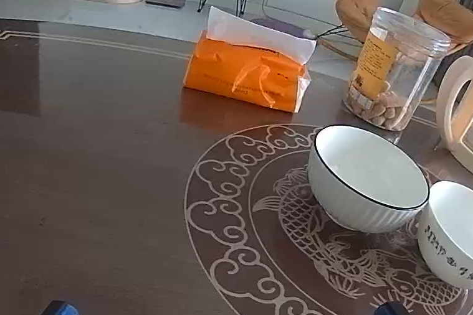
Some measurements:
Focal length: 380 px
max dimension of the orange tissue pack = 15 cm
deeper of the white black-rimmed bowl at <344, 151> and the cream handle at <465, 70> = The cream handle
